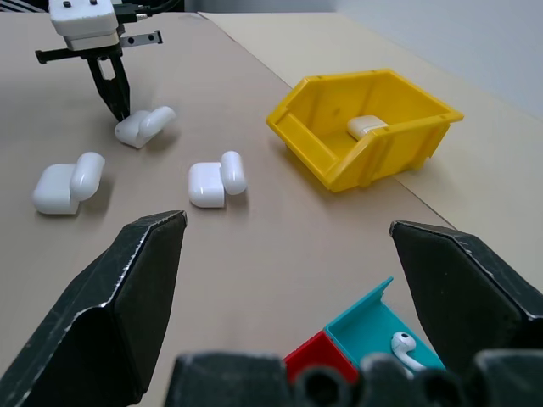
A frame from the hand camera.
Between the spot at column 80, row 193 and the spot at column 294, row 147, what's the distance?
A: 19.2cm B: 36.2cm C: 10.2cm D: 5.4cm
A: 19.2cm
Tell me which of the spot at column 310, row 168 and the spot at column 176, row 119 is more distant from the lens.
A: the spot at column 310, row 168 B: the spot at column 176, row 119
B: the spot at column 176, row 119
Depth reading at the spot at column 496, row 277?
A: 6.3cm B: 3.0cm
A: 6.3cm
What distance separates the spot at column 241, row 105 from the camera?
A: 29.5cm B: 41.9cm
B: 41.9cm
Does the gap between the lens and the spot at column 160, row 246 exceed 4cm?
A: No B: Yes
B: Yes
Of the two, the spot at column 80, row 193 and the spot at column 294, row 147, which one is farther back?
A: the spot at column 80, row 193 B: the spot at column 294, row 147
B: the spot at column 294, row 147
